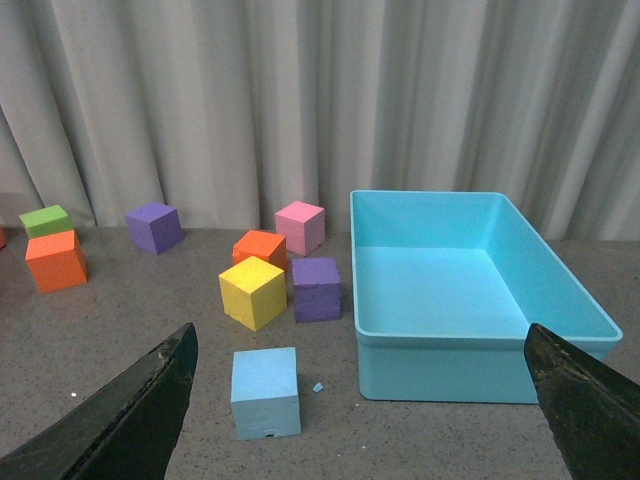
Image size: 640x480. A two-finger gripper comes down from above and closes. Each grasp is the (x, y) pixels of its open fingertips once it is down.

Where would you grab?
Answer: [[26, 269], [89, 254]]

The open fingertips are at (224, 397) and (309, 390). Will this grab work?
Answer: Yes

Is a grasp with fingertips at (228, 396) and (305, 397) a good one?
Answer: Yes

